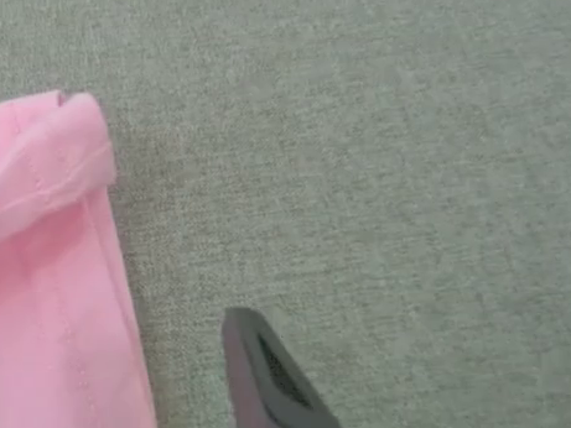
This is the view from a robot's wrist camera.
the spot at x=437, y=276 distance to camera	15.5 centimetres
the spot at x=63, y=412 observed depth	11.8 centimetres
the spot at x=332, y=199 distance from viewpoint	16.3 centimetres
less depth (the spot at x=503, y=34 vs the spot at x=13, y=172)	the spot at x=13, y=172
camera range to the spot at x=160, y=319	14.0 centimetres
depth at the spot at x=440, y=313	15.0 centimetres
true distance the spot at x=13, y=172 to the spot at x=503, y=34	14.7 centimetres
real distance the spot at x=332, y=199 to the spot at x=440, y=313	3.7 centimetres
